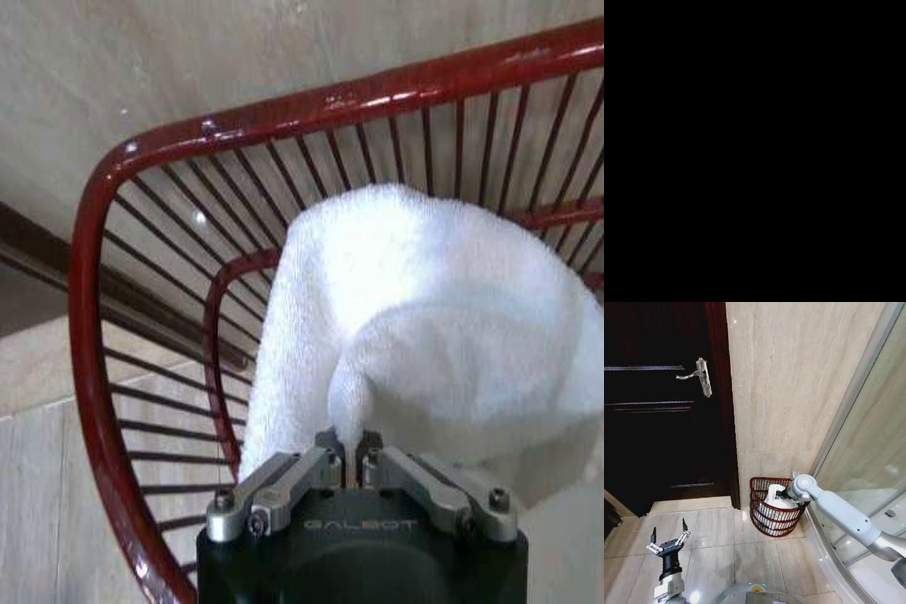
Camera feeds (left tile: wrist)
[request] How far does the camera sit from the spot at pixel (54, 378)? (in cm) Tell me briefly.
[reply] Roughly 85.5 cm.
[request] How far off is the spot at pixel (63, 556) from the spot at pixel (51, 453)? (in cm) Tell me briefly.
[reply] About 15.0 cm.
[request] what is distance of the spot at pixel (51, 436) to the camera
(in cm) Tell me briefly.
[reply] The depth is 83.3 cm.
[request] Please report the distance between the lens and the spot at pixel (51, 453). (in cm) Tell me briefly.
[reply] 82.5 cm.
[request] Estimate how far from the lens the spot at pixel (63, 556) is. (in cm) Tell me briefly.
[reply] 76.8 cm or so.
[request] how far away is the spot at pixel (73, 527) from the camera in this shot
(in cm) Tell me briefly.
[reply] About 77.5 cm.
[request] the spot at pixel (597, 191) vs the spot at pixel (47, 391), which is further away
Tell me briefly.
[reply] The spot at pixel (47, 391) is farther.
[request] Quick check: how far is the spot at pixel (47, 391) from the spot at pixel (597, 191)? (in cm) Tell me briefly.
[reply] That's roughly 94.4 cm.
